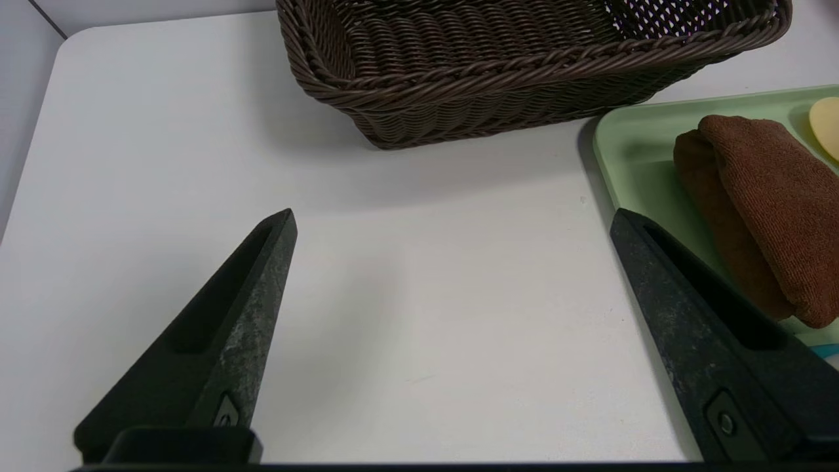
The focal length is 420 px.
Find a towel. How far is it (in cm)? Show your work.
Location: (761, 187)
Edges: (726, 116), (834, 319)
Size in pixels = √((834 - 726)² + (319 - 116)²) = 230 px
Physical size ≈ 12.8 cm
Depth = focal length · physical size / size in pixels = 420 · 12.8 / 230 = 23.4 cm
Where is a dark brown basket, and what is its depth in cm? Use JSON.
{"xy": [441, 69], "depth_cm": 22.3}
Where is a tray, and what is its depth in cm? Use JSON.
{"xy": [636, 133], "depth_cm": 32.5}
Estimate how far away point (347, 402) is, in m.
0.250
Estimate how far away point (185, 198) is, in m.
0.308
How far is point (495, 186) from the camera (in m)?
0.310
